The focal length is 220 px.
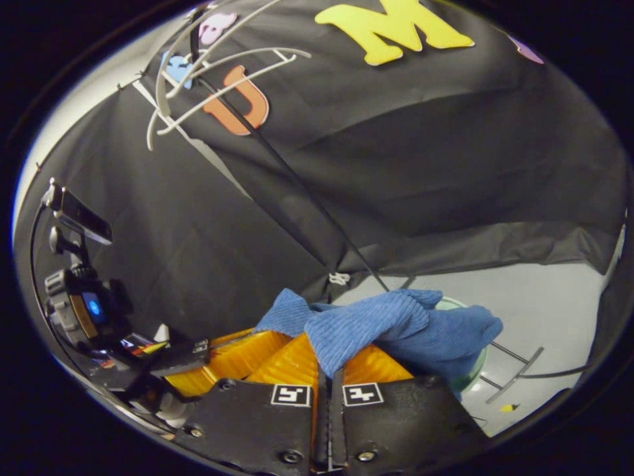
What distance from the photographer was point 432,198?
62.3cm

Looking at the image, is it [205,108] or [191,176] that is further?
[191,176]

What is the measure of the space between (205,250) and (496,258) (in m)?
1.292

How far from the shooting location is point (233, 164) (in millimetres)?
750

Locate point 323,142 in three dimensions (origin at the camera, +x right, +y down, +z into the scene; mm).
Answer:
(16, -330, 584)

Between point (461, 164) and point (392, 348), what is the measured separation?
2.085ft

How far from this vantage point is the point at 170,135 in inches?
25.79

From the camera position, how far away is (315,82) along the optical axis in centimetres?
43.9

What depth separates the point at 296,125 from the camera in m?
0.564

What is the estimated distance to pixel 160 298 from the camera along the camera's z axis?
0.726 metres

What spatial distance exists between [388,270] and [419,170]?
1.763 ft

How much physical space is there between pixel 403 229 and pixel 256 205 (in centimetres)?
61.5

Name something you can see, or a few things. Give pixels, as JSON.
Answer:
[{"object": "grey floor", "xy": [549, 311]}, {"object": "garment", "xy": [404, 324]}]

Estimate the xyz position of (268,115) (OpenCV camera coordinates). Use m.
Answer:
(-0.158, -0.441, 0.554)

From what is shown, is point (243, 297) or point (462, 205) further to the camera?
point (243, 297)

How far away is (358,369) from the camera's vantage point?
0.086 meters

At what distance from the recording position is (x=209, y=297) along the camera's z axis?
2.925 feet

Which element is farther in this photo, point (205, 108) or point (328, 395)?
point (205, 108)
